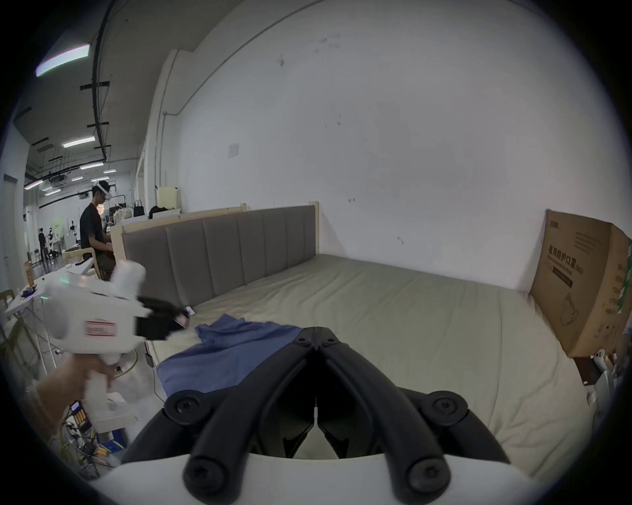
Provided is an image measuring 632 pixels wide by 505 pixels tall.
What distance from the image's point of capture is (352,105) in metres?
0.970

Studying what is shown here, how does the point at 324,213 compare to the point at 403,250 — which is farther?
the point at 324,213

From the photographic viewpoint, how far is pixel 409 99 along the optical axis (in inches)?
30.08

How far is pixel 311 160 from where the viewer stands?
125.5cm

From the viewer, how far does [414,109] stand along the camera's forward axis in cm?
77.5

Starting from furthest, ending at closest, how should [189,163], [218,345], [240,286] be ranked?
[189,163], [240,286], [218,345]

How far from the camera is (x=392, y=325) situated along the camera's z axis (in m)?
0.554

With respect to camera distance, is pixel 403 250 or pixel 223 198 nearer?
pixel 403 250

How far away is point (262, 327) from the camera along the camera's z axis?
1.821 ft

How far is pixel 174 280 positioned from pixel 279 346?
47.4cm

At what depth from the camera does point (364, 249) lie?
47.22 inches

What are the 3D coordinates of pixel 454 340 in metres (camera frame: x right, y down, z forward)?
(0.434, 0.273, 0.440)

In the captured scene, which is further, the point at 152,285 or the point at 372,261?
the point at 372,261

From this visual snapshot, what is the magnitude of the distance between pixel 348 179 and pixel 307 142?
449 millimetres

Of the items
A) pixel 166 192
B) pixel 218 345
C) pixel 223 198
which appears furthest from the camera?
pixel 166 192

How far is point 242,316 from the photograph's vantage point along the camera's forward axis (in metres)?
0.613

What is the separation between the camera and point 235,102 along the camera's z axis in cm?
156.4

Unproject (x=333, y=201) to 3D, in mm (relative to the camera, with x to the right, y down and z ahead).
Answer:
(123, -355, 1240)

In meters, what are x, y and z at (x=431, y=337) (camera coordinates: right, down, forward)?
(0.359, 0.263, 0.470)

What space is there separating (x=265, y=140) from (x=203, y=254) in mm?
1278

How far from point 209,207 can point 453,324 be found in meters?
2.760

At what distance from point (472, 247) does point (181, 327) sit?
4.042 ft

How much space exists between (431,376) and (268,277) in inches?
32.93
